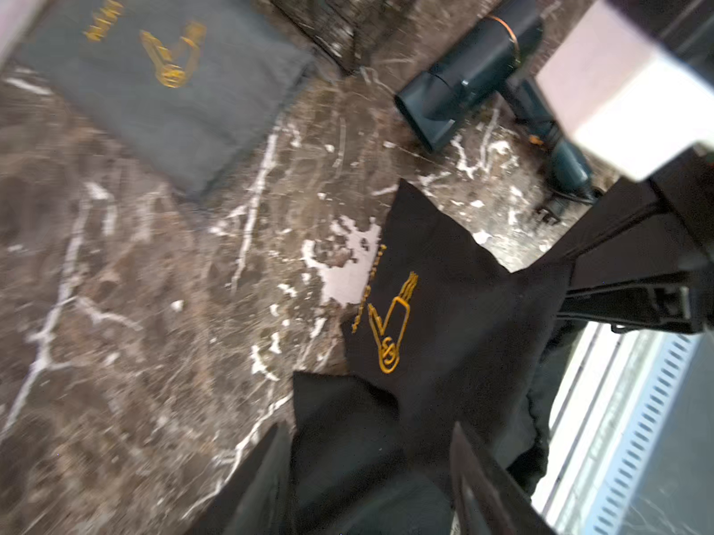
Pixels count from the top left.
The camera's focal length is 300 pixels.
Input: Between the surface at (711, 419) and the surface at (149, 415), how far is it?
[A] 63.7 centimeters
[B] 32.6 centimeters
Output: A
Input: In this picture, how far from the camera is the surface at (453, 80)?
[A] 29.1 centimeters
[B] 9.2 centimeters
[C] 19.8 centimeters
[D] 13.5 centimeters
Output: A
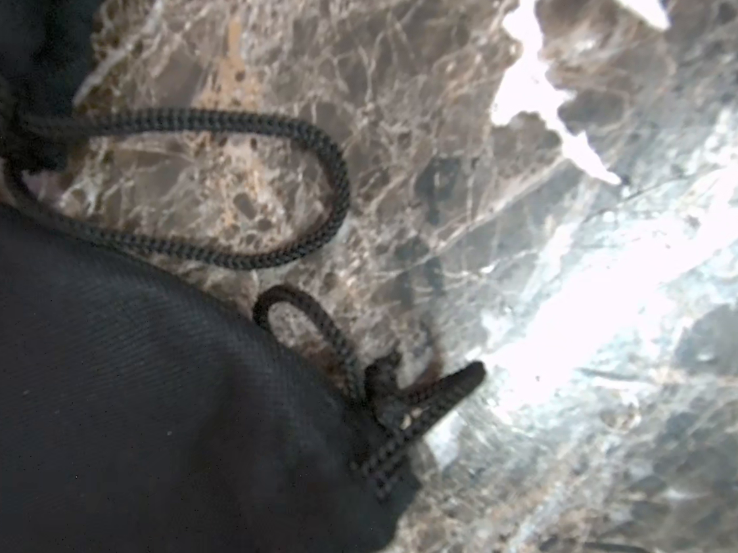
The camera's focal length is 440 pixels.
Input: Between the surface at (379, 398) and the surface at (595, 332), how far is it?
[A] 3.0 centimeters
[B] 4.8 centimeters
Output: B
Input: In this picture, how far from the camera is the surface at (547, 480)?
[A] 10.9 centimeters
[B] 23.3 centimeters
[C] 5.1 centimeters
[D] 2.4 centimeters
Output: A
